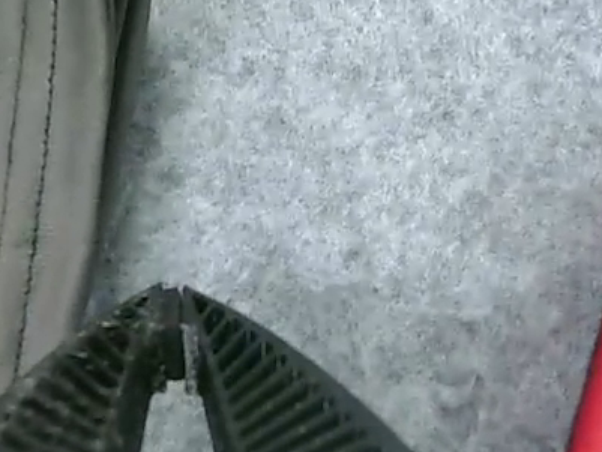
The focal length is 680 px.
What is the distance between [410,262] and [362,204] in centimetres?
1.8

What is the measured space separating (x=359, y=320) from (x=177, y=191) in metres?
0.053

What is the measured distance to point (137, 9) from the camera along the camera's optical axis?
145mm

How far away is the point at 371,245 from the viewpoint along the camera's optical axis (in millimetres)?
168

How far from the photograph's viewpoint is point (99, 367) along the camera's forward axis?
0.104m

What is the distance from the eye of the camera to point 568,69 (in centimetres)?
18.6

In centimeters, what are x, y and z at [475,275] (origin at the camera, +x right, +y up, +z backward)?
(4.3, -1.2, -17.4)

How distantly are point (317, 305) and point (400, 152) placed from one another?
0.043m

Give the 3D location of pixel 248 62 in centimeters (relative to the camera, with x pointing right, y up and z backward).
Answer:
(-1.3, 4.0, -16.4)

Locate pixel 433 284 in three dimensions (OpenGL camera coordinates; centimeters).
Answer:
(3.2, -1.4, -17.1)

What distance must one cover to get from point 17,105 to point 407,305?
100mm

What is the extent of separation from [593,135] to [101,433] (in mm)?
148

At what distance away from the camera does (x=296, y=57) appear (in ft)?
0.549

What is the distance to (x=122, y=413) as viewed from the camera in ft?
0.320

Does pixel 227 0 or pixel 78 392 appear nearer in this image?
pixel 78 392

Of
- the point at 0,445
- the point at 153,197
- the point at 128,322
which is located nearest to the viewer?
the point at 0,445

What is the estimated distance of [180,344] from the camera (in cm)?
12.2

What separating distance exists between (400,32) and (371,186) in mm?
40

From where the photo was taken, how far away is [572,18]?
0.616 feet

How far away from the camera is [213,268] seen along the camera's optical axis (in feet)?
0.518

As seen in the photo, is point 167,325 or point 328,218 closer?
point 167,325

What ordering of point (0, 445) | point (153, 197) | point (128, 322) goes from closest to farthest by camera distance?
1. point (0, 445)
2. point (128, 322)
3. point (153, 197)

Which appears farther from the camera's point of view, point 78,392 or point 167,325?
point 167,325
